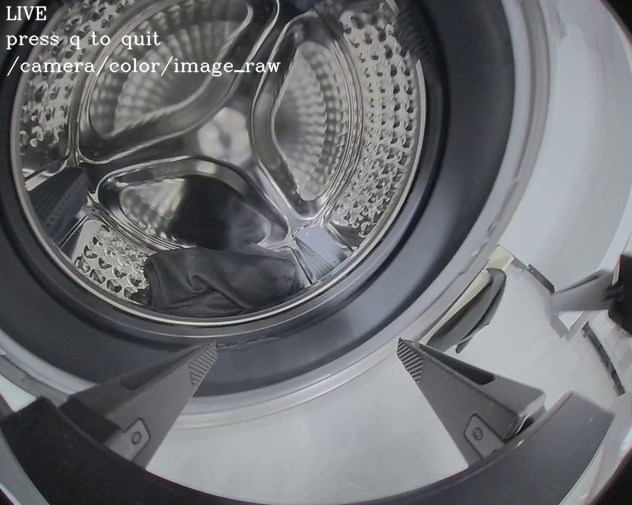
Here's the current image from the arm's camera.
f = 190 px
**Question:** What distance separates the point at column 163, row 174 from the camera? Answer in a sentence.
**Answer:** In camera coordinates, the point at column 163, row 174 has a depth of 9.6 inches.

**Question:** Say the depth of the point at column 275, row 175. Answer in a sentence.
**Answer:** The distance from the camera to the point at column 275, row 175 is 12.9 inches.

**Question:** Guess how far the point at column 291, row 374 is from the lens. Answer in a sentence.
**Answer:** The picture puts the point at column 291, row 374 at a depth of 6.0 inches.

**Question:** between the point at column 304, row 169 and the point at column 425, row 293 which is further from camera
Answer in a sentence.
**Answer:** Measured from the camera, the farther of the point at column 304, row 169 and the point at column 425, row 293 is the point at column 304, row 169.

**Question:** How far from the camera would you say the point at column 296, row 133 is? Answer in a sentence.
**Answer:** The camera sees the point at column 296, row 133 at a depth of 11.8 inches.

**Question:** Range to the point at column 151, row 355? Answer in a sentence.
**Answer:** From the lens, the point at column 151, row 355 is about 4.4 inches away.

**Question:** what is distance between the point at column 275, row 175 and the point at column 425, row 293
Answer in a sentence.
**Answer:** From the point at column 275, row 175 to the point at column 425, row 293 it is 11.7 inches.

